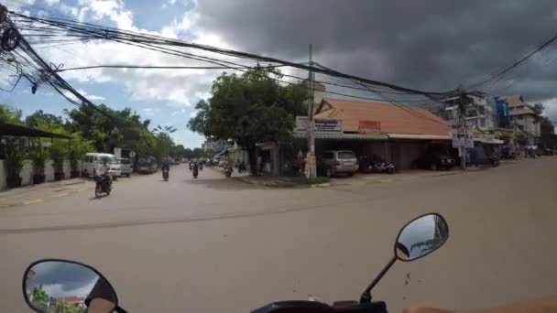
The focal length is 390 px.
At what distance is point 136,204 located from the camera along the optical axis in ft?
43.8

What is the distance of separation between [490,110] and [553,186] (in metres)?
45.3

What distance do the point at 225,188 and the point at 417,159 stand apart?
19085 mm

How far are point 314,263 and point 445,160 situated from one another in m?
27.1

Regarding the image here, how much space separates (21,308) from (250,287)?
7.66ft

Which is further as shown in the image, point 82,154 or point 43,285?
point 82,154

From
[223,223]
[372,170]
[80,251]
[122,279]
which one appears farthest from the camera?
[372,170]

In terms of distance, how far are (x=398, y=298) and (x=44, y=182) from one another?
24980 millimetres

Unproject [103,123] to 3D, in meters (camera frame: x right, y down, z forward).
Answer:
(-18.78, -3.58, 41.56)

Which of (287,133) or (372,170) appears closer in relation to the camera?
(287,133)

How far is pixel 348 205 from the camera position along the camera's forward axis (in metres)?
11.6

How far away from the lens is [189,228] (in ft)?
27.7

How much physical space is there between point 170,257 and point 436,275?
12.2 feet

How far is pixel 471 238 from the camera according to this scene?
6672 mm

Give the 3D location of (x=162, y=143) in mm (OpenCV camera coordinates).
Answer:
(-21139, -2423, 70812)

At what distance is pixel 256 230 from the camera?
26.1ft

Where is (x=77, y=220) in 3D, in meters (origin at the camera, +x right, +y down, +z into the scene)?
(-5.20, 1.65, 10.05)

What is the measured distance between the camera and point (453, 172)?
89.4ft

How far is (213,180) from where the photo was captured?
26.9 meters

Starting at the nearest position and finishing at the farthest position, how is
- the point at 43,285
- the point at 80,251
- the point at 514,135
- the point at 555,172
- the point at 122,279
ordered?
the point at 43,285
the point at 122,279
the point at 80,251
the point at 555,172
the point at 514,135

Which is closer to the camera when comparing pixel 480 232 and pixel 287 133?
pixel 480 232

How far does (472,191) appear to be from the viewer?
46.5 feet

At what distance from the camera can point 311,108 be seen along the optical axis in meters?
20.6
